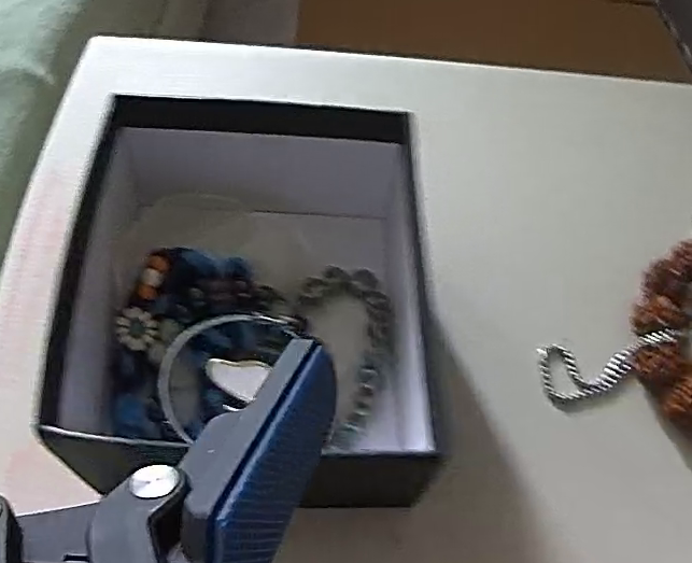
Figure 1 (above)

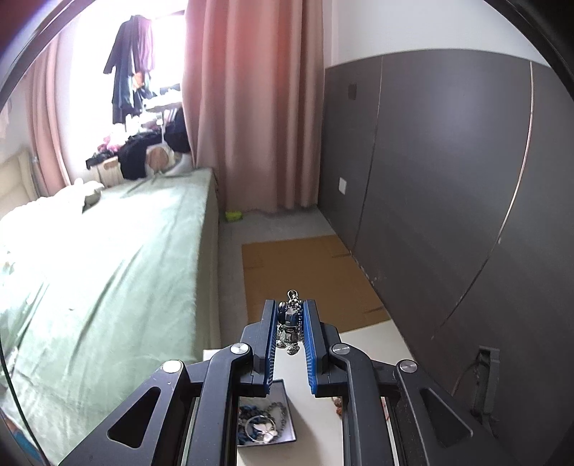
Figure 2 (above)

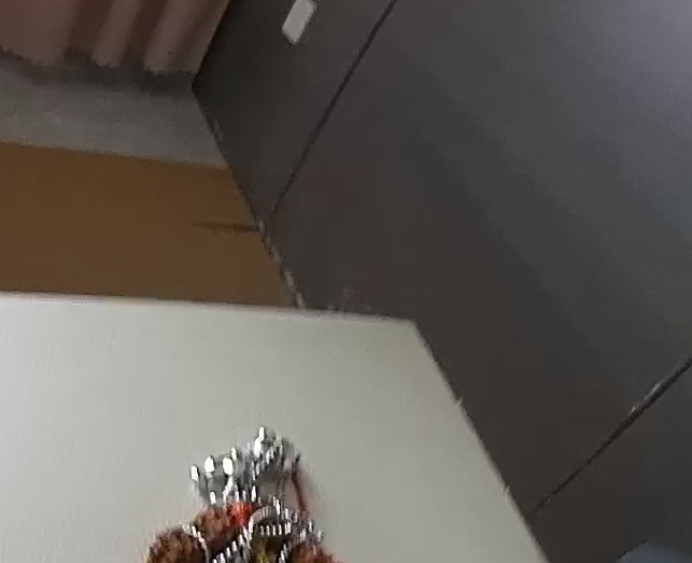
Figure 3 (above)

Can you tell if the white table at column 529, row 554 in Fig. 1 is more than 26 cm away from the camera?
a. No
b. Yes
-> a. No
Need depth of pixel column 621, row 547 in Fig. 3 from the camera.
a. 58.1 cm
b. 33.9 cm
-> a. 58.1 cm
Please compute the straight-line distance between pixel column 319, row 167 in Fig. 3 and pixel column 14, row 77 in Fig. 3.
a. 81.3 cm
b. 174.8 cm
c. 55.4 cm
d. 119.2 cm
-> a. 81.3 cm
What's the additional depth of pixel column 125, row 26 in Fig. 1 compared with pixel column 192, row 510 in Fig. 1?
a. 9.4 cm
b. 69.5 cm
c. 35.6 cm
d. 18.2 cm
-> c. 35.6 cm
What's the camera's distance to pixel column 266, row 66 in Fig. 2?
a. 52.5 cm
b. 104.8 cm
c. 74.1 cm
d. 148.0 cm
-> b. 104.8 cm
